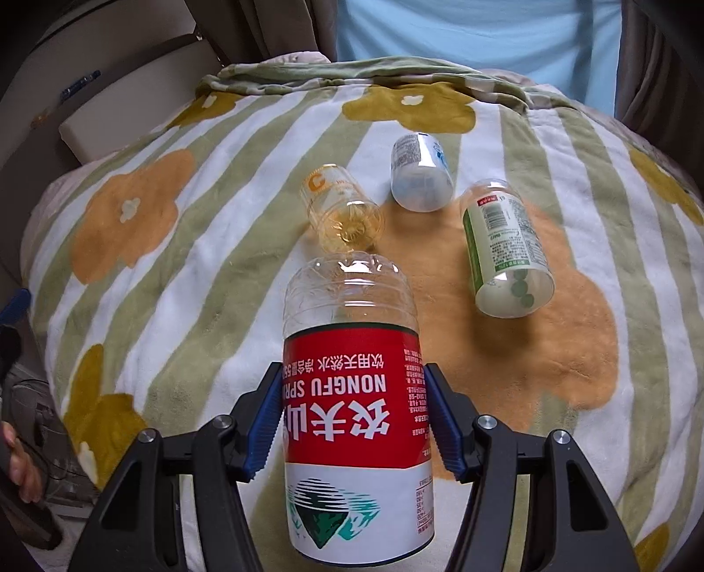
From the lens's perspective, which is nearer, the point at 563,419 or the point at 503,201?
the point at 563,419

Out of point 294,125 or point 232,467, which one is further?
point 294,125

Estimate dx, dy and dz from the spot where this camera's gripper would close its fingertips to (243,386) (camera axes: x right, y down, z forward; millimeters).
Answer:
(-83, 27, 55)

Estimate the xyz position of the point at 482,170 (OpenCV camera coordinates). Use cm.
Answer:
(16.4, -16.6, 28.7)

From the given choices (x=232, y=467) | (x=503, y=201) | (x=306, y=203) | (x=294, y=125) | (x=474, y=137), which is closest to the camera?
(x=232, y=467)

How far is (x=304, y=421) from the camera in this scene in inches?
3.37

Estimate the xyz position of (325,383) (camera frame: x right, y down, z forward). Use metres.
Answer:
(-0.009, 0.028, 0.088)

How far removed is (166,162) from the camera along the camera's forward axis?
0.368 metres

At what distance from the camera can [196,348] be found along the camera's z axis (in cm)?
21.3

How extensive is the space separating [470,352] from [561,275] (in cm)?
12.4

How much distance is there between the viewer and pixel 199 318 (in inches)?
9.15

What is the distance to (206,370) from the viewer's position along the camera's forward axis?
19.3 cm

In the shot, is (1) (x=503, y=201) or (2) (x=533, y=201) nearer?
(1) (x=503, y=201)

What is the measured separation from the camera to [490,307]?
18.1 cm

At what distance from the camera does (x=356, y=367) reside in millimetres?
89

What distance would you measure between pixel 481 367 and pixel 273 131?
18.37 inches

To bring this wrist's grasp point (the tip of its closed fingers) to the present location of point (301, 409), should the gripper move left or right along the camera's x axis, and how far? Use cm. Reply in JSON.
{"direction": "left", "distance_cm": 1.9}

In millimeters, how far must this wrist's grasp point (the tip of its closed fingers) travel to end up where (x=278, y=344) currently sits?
94

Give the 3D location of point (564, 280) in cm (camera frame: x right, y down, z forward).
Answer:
(19.3, -1.9, 19.1)

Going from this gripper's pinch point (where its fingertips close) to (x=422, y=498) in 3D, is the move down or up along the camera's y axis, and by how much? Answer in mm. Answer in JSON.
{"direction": "down", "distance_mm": 35}

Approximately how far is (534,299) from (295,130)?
1.391 ft

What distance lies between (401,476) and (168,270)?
327mm

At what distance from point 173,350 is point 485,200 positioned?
0.307 meters

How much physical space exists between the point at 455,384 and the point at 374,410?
11.2 centimetres

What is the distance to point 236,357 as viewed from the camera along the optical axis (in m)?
0.200

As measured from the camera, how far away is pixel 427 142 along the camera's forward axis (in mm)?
242

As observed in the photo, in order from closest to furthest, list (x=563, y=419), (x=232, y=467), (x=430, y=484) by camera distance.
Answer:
1. (x=232, y=467)
2. (x=430, y=484)
3. (x=563, y=419)
